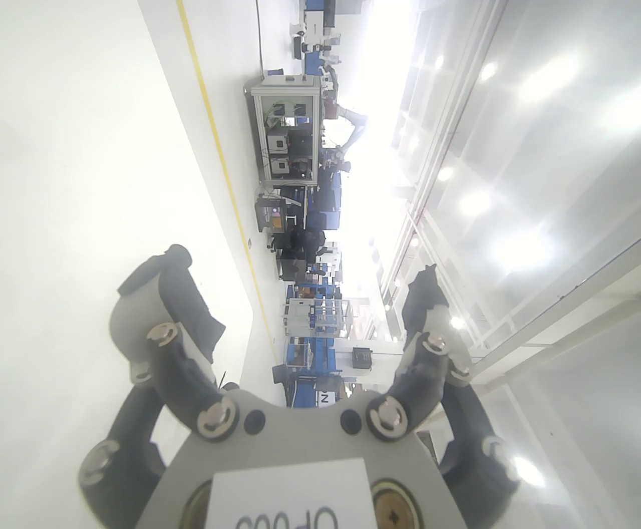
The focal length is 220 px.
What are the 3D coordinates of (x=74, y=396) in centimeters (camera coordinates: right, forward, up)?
(-25.7, 24.5, -14.7)

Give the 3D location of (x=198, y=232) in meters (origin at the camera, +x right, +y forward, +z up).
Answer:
(-0.248, 0.503, 0.069)

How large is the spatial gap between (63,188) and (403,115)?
761.5 centimetres

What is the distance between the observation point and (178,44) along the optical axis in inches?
55.04

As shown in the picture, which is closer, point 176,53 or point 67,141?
point 67,141

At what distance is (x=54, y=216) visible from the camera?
226mm

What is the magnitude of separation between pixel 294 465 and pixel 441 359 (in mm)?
62

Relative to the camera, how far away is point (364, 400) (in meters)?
0.07

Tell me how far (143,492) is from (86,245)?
29.6cm

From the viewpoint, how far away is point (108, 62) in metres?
0.28

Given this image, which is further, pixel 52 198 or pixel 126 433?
pixel 52 198

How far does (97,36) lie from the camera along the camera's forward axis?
26.2 cm

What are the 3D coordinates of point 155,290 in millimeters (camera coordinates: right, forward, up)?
(-65, 95, -12)

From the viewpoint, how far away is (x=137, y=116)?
325 millimetres

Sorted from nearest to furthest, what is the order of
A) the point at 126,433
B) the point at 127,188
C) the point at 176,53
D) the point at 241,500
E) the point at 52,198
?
1. the point at 241,500
2. the point at 126,433
3. the point at 52,198
4. the point at 127,188
5. the point at 176,53

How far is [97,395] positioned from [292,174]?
3.27m

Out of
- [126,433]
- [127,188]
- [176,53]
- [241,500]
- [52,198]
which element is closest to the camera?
[241,500]

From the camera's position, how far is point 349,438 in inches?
2.61

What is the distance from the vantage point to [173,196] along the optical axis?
0.41m

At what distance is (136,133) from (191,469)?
1.376 ft

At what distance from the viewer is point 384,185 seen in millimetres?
6093

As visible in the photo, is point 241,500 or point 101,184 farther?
point 101,184

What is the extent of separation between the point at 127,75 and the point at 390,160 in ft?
23.00
